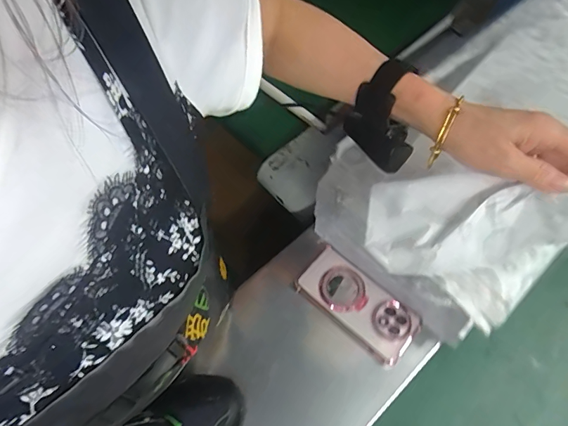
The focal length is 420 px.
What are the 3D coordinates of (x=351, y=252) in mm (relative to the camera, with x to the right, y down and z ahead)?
(94, 55, 582)

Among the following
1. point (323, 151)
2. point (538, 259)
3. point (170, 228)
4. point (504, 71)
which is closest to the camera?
point (170, 228)

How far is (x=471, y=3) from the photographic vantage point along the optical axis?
3.434 ft

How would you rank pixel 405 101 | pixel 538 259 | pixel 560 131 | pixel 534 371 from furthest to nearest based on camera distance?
pixel 534 371 > pixel 538 259 > pixel 405 101 > pixel 560 131

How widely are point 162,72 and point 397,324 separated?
1.437ft

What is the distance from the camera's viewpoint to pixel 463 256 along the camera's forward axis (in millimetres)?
334

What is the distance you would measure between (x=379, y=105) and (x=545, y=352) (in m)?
0.450

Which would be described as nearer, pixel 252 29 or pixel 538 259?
pixel 252 29

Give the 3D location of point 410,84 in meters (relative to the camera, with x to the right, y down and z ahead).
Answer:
(0.106, -0.108, 0.352)

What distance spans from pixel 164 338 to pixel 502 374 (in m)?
0.483

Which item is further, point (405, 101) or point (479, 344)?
point (479, 344)

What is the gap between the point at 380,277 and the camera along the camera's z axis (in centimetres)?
56.6

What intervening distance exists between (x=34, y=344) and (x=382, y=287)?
446 millimetres

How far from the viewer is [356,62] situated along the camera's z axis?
14.54 inches

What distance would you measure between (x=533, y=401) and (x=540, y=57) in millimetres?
517

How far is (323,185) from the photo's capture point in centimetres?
55.8

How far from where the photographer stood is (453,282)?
483mm

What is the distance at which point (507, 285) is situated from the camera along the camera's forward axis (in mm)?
484

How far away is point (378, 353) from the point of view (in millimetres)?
530

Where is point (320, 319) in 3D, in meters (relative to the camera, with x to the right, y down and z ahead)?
(0.066, 0.191, 0.753)

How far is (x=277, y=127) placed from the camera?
2.698 ft

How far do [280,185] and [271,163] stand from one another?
1.75 inches

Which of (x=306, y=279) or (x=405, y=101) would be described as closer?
(x=405, y=101)
